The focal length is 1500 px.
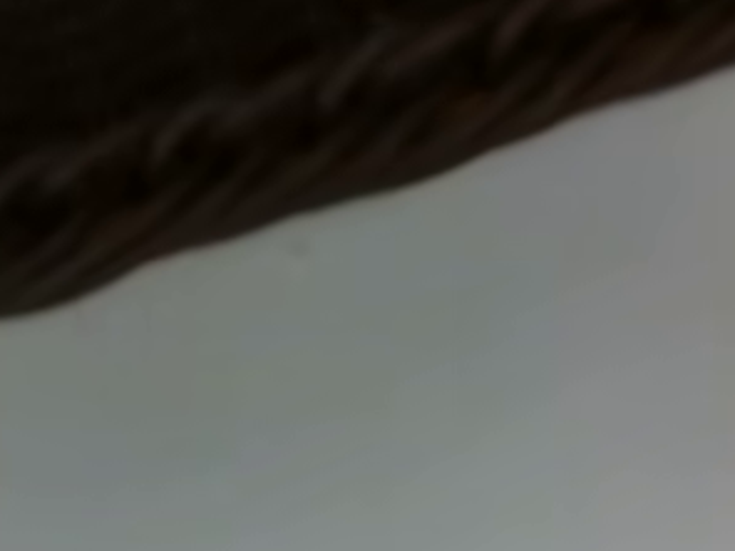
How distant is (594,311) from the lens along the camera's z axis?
0.264 meters

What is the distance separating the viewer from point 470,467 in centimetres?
26.1

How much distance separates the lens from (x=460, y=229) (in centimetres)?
26.4

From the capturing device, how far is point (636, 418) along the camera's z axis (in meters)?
0.263

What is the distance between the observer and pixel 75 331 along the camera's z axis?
0.260 metres

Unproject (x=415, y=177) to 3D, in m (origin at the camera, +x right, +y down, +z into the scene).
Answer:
(0.008, -0.017, 0.261)

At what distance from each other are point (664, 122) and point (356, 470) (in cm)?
8.0

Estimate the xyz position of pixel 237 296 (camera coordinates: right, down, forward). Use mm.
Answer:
(-23, 4, 262)

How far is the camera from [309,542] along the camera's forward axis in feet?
0.848

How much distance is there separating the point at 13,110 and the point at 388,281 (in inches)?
2.76

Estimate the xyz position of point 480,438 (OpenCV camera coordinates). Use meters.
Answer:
(0.020, 0.028, 0.261)

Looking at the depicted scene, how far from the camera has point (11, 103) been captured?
0.825 feet

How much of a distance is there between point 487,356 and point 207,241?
0.052m

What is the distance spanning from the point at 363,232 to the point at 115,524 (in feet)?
0.220

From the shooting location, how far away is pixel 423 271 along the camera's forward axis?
26.3cm

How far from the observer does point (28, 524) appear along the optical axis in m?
0.257

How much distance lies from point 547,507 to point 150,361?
73 millimetres

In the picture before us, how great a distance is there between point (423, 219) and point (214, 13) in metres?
0.050
